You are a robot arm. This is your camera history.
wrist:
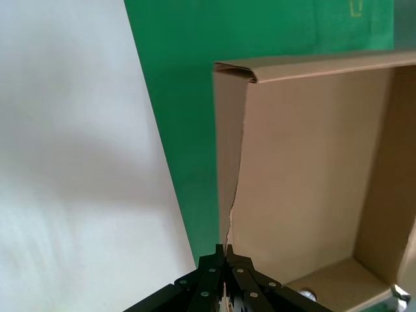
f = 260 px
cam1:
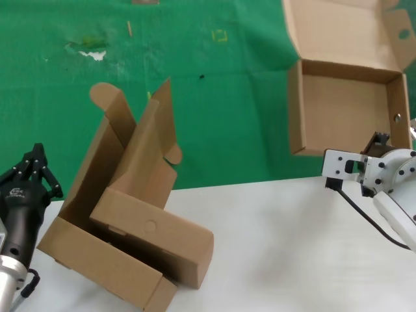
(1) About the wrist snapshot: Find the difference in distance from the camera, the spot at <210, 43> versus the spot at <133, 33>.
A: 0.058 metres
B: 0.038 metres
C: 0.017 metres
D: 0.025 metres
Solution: B: 0.038 metres
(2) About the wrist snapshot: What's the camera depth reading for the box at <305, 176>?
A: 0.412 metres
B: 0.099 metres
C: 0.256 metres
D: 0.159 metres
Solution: C: 0.256 metres
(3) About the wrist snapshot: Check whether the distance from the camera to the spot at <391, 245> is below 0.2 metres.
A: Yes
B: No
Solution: B: No
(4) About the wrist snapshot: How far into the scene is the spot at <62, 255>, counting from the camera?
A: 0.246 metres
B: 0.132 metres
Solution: A: 0.246 metres
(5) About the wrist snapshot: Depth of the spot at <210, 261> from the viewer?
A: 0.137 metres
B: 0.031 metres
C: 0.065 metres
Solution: A: 0.137 metres
